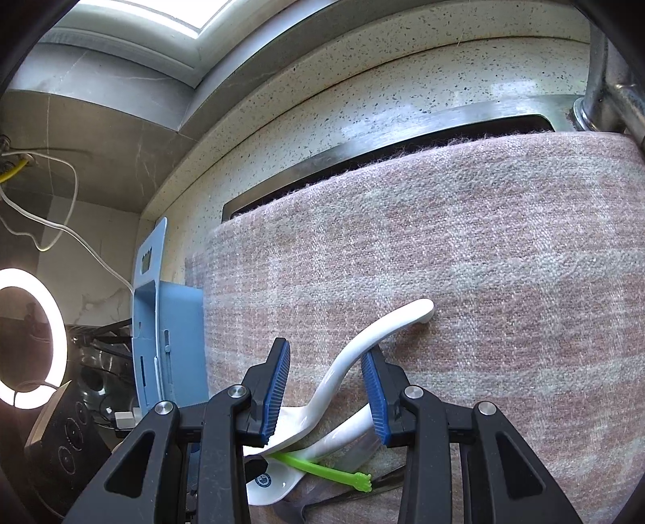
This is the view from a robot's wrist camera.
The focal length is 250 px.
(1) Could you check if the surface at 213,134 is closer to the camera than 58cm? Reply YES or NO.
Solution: YES
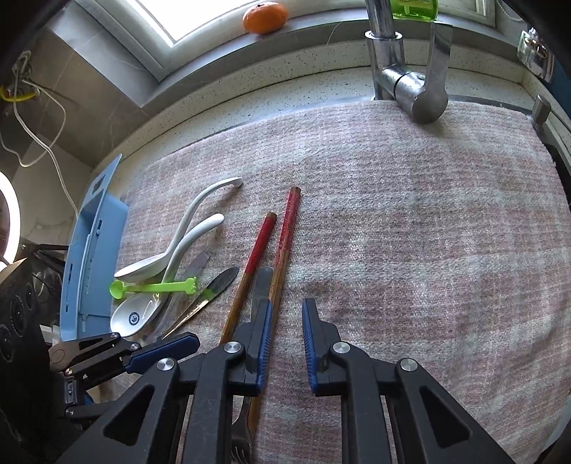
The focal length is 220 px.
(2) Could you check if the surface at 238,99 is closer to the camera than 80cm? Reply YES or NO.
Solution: YES
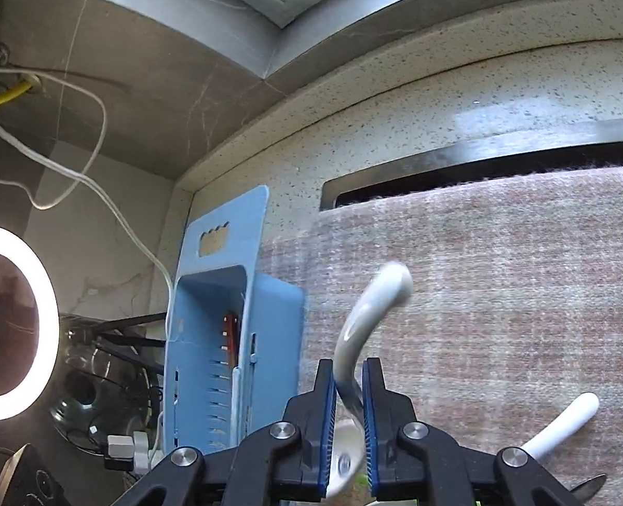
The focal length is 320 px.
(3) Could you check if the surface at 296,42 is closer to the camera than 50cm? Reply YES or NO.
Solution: YES
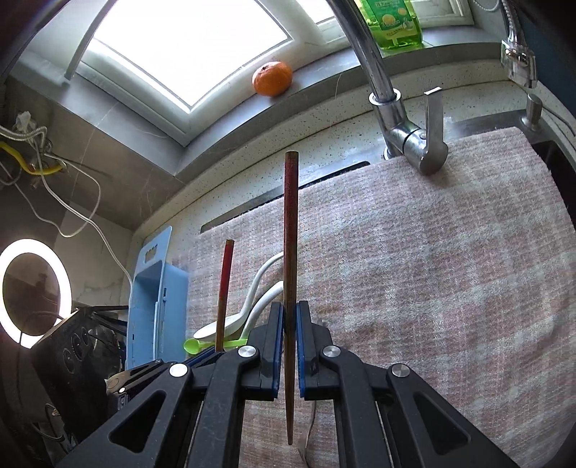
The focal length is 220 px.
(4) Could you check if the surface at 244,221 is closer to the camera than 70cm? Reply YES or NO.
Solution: YES
